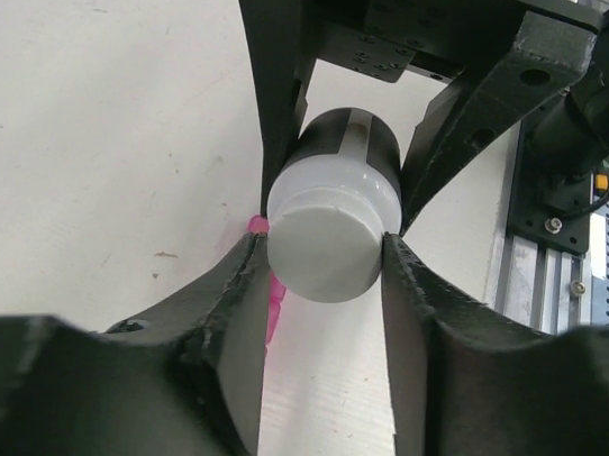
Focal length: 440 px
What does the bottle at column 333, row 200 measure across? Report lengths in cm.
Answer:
Probably around 4.8 centimetres.
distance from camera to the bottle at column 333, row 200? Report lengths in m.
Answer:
Roughly 0.139 metres.
